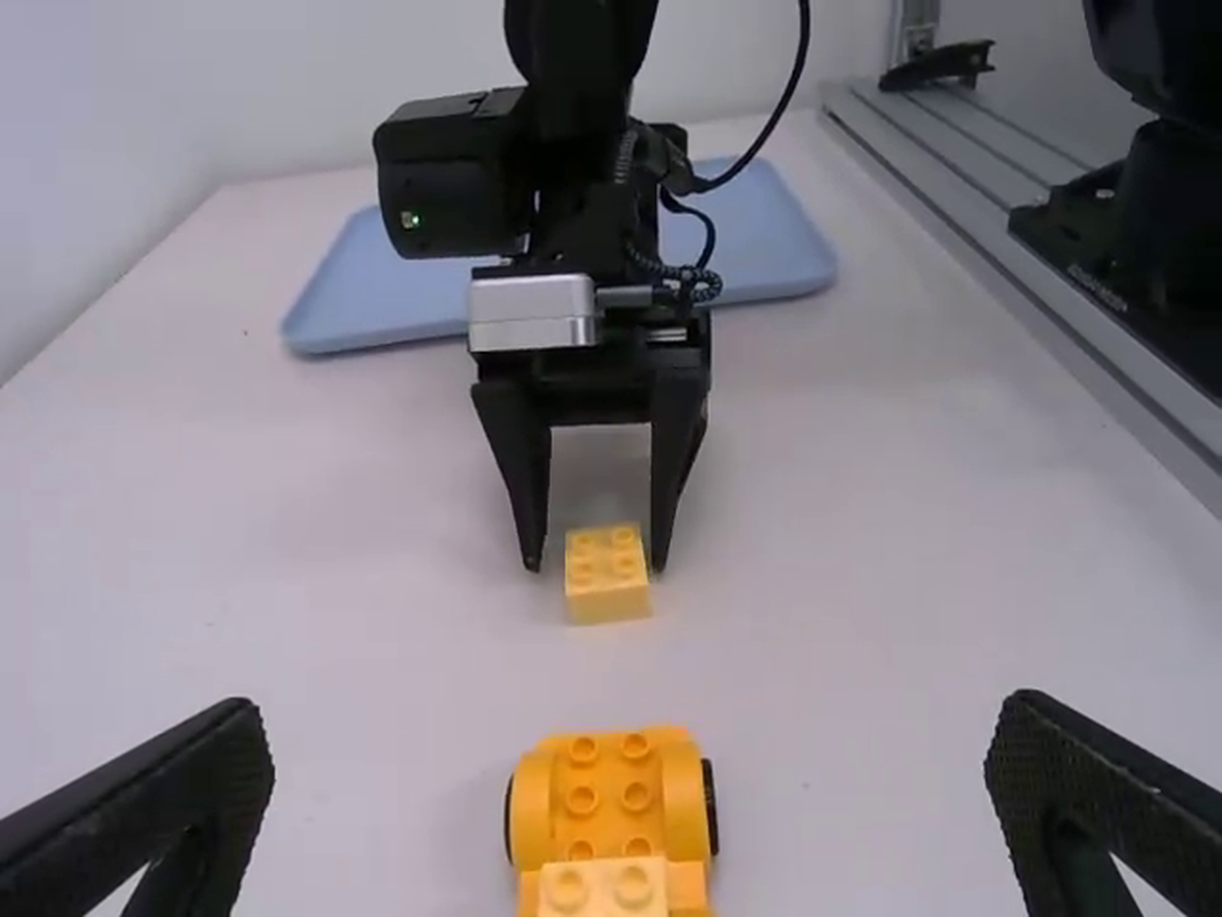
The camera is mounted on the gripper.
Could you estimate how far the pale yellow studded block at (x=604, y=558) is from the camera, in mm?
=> Approximately 300 mm.
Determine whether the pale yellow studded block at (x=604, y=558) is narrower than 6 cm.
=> Yes.
